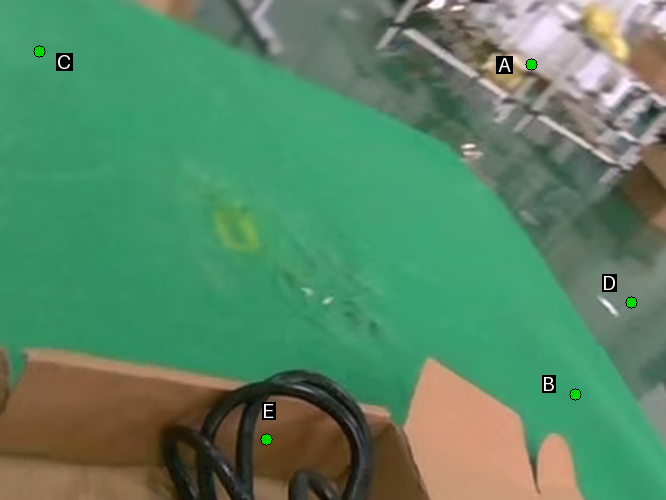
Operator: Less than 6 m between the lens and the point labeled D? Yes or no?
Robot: Yes
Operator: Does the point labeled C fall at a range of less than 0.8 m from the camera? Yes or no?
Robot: Yes
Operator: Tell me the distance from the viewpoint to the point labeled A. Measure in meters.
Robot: In camera coordinates, the point labeled A has a depth of 4.91 m.
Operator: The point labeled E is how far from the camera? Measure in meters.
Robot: From the viewpoint of this photo, the point labeled E is 0.33 m away.
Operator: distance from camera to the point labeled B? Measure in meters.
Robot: Judging by eye, the point labeled B is 0.61 m from the camera.
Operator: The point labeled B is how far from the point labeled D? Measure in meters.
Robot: From the point labeled D to the point labeled B it is 3.35 m.
